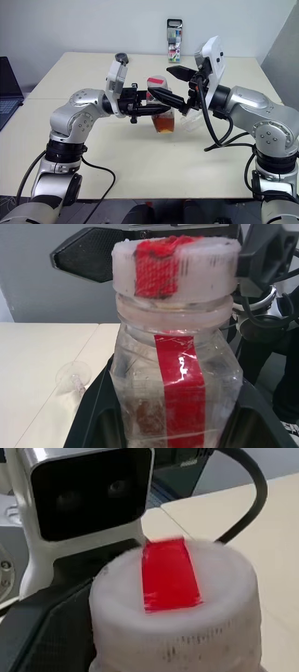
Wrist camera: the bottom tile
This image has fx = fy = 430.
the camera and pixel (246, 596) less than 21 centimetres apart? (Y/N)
Y

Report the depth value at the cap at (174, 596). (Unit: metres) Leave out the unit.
0.087

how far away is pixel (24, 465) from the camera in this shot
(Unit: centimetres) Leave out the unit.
12.4

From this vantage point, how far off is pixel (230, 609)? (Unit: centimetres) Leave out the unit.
8.3

